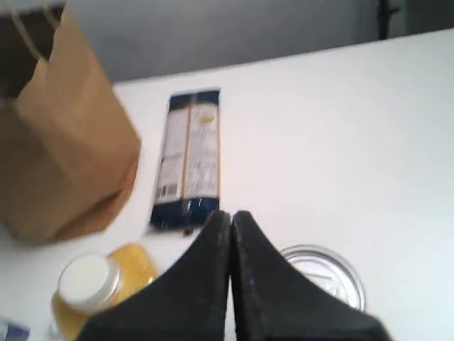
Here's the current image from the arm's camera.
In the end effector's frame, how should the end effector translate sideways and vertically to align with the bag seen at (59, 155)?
left 17.2 cm / down 5.4 cm

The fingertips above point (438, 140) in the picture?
no

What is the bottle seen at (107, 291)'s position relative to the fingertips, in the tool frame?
left 8.3 cm / down 10.0 cm / forward 9.7 cm

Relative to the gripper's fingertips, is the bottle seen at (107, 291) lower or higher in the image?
lower

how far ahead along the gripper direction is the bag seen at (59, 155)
around 24.4 cm

